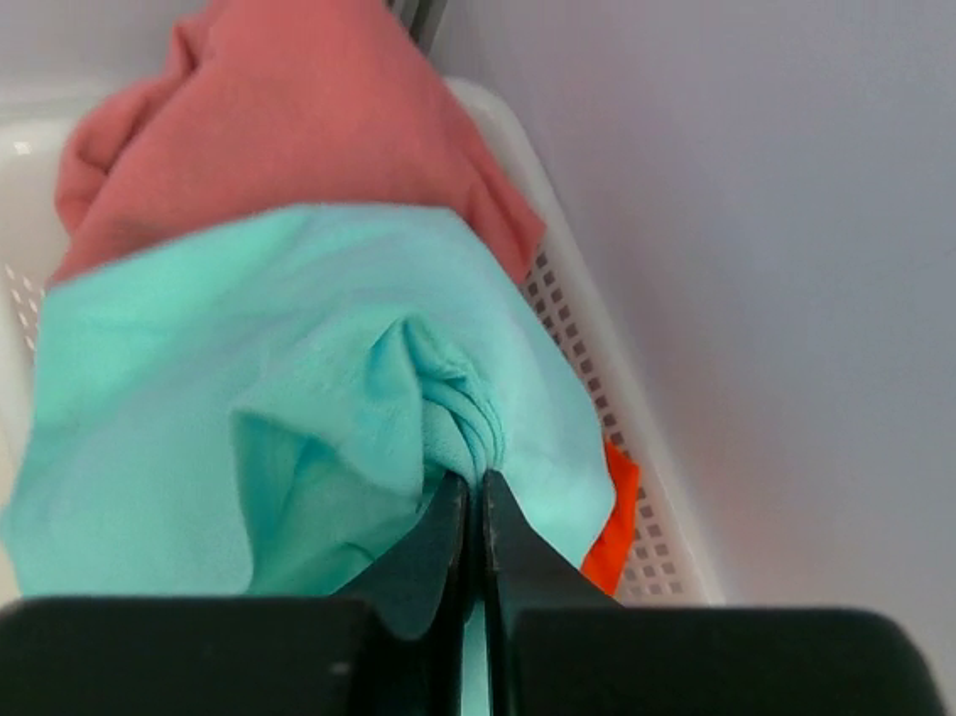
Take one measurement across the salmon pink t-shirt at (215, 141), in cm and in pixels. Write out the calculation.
Physical span ~ 18.2 cm
Edge pixels: (70, 141), (485, 141)
Apparent span = 485 - 70 = 415 px
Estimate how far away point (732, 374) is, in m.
0.294
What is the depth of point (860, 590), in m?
0.269
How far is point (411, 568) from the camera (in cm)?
9.0
